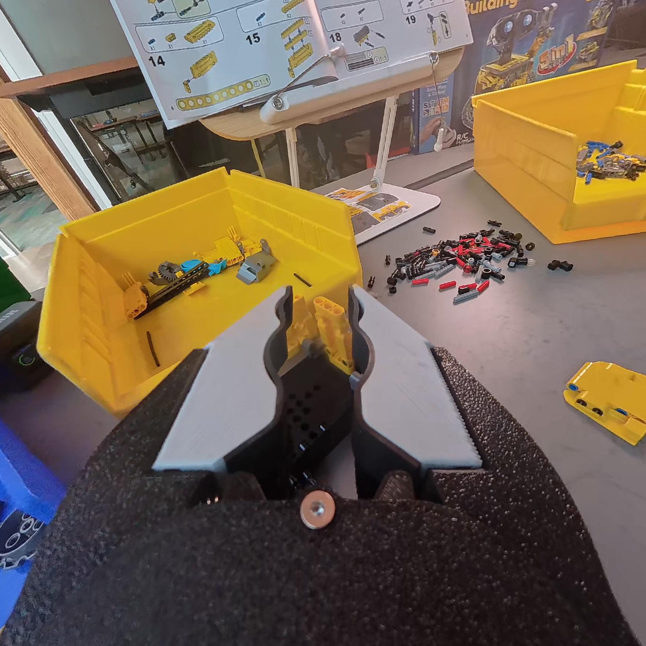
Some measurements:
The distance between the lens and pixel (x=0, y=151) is 431.7 centimeters.
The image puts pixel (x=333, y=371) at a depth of 21.2 centimeters.
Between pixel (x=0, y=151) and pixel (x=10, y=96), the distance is 498.8 centimeters.
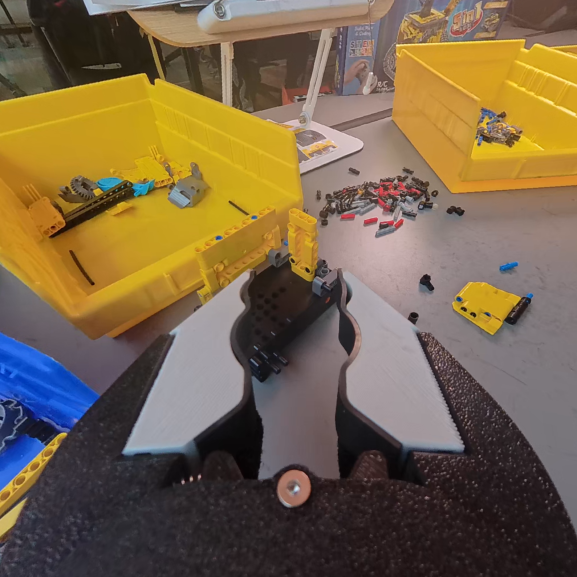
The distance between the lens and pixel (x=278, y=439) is 18.0 centimeters.
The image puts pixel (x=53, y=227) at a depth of 32.0 centimeters.
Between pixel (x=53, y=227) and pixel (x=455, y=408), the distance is 39.0 centimeters.
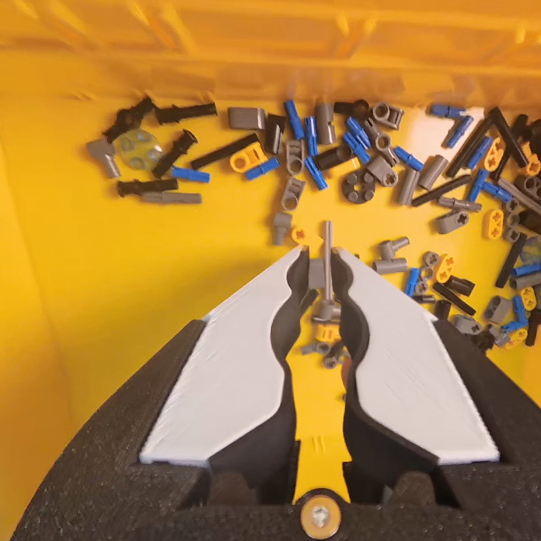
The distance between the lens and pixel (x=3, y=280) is 16.5 centimeters.
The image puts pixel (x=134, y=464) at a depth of 6.5 centimeters.
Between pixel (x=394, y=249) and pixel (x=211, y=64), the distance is 10.7 centimeters.
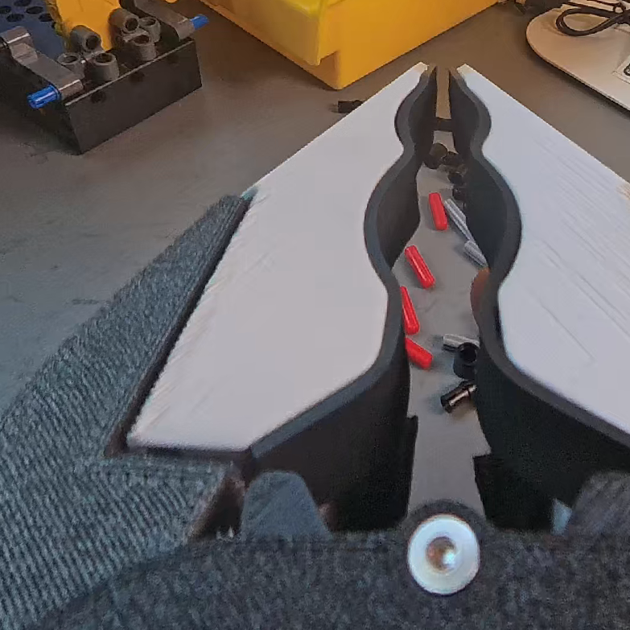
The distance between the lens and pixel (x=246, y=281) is 8.7 centimeters.
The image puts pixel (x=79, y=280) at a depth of 22.5 centimeters.
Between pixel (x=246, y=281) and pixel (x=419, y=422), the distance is 11.9 centimeters.
